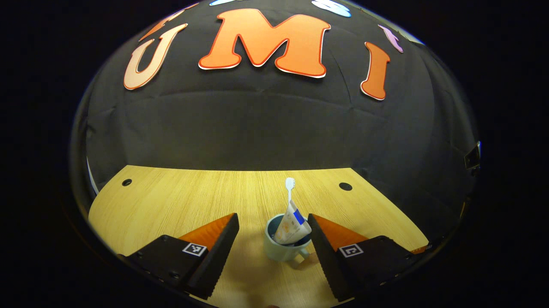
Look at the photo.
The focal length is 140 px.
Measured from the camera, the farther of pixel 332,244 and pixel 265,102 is pixel 265,102.
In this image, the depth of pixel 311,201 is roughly 39 centimeters.
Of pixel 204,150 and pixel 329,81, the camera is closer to pixel 329,81.
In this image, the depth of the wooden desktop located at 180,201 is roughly 31 centimeters.
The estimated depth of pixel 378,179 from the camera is 63 centimeters.
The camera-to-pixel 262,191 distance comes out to 42 centimeters.
